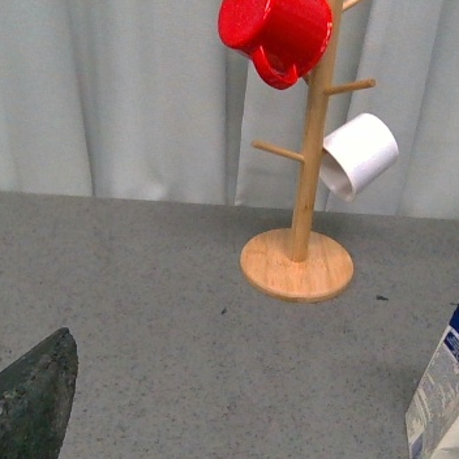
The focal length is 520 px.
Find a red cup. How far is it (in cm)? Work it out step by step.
Position in the image: (275, 22)
Edges: (221, 2), (322, 54)
Apparent size = sqrt((322 - 221)**2 + (54 - 2)**2) = 114 px
Actual size ~ 9.4 cm
Distance from the camera = focal length * actual size / apparent size = 520 * 9.4 / 114 = 42.9 cm
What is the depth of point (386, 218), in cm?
71.4
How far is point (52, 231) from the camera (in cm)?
64.0
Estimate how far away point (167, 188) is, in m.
0.711
